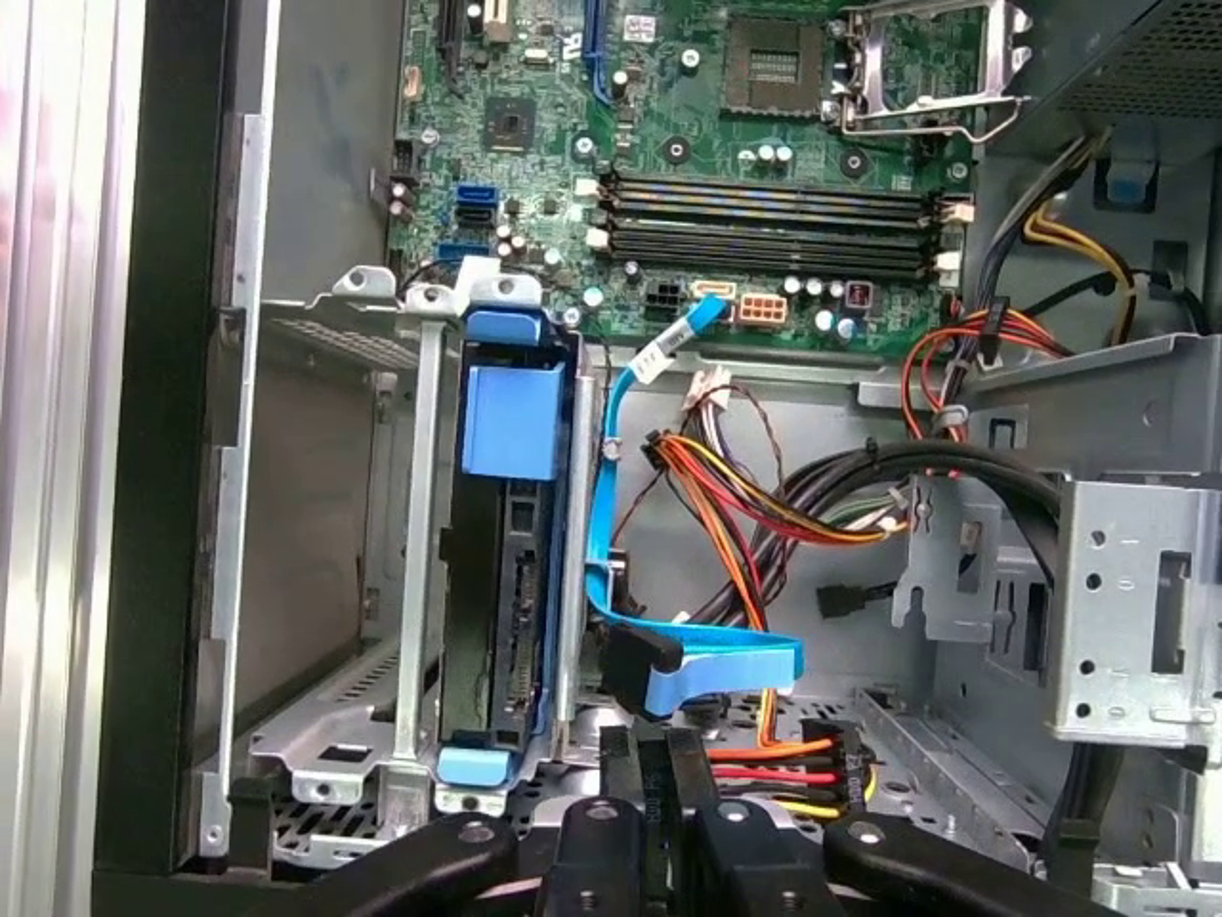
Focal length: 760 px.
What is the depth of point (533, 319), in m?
0.179
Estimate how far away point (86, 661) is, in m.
0.349
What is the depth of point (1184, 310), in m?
0.327
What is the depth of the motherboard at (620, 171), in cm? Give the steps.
Real size ≈ 24.6 cm
Endpoints: (395, 163), (971, 184)
Apparent size = √((971 − 395)² + (184 − 163)²) = 576 px
Depth = focal length × real size ÷ apparent size = 760 × 24.6 ÷ 576 = 32.5 cm
